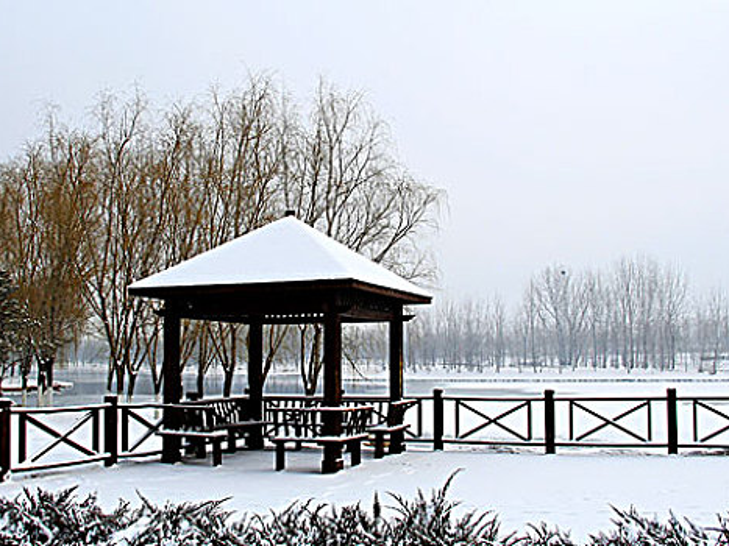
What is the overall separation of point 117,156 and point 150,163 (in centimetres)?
116

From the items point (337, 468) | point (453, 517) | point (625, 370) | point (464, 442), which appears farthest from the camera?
point (625, 370)

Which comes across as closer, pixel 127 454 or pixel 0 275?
pixel 127 454

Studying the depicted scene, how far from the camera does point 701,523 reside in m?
7.84

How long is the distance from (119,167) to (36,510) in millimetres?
20342

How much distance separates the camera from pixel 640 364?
7590 centimetres

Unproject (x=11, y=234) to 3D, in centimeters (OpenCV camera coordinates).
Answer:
(-1116, -121, 2699)

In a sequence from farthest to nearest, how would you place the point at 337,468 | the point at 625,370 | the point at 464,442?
the point at 625,370 → the point at 464,442 → the point at 337,468

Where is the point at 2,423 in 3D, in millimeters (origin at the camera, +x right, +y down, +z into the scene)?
(-4111, 1710, 9679)

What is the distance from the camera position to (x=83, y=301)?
25.5 m

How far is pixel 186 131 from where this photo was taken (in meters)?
23.9

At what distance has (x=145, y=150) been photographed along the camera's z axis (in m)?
24.5

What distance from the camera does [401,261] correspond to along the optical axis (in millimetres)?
24245

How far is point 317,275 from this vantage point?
430 inches

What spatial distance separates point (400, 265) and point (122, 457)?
43.0 feet

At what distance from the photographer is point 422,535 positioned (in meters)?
4.56

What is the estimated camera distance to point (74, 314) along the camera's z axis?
25641 mm

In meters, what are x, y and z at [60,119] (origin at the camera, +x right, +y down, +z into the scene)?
(-9.13, -4.61, 25.64)

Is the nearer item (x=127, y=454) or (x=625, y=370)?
(x=127, y=454)

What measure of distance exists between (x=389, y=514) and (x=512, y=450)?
669cm

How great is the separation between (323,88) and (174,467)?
14719 mm

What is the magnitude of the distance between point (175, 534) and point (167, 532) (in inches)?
2.4

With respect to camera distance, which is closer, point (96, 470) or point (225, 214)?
point (96, 470)
